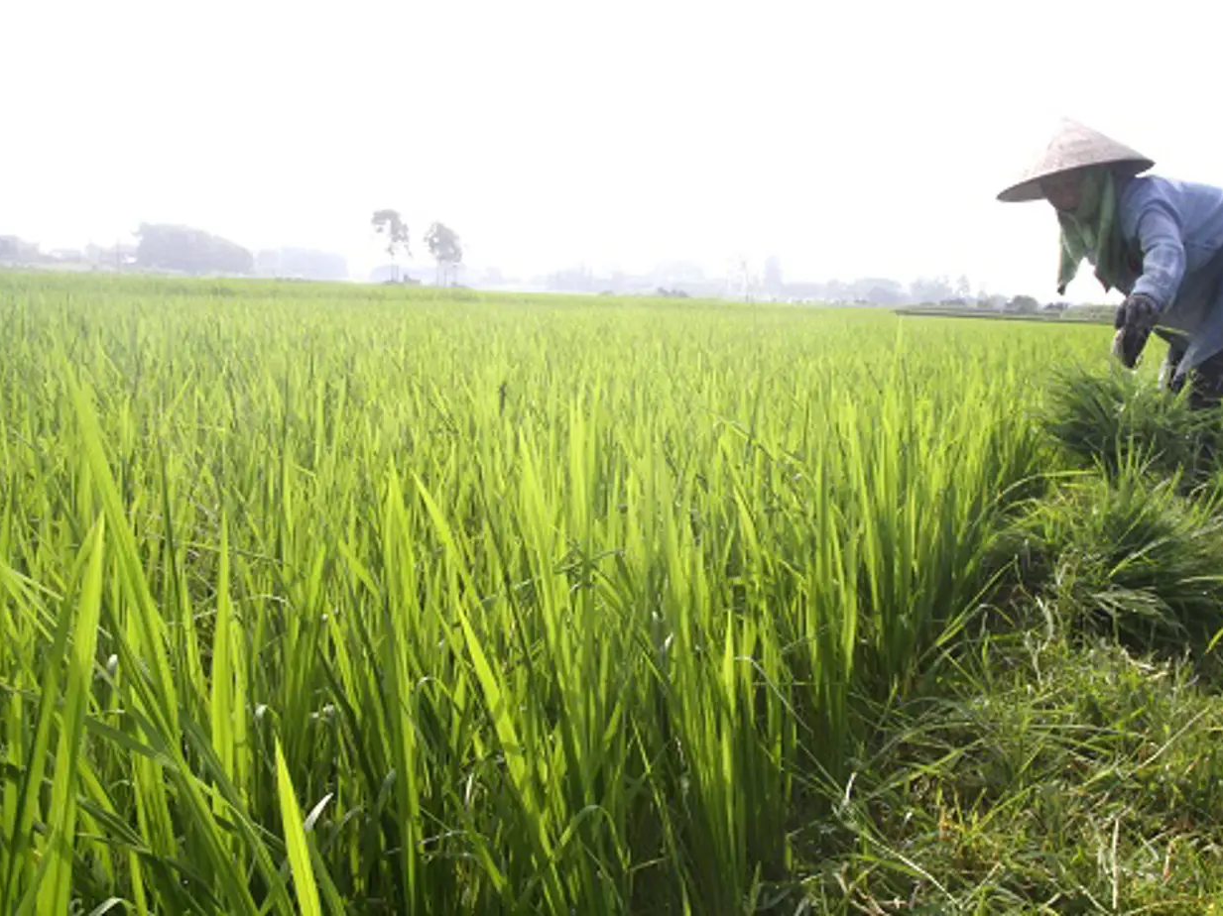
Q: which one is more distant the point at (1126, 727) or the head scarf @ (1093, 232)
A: head scarf @ (1093, 232)
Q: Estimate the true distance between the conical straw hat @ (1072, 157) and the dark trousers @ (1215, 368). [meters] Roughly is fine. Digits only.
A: 0.9
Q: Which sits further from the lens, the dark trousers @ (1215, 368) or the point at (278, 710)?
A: dark trousers @ (1215, 368)
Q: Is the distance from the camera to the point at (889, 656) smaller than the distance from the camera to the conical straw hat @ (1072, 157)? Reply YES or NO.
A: YES
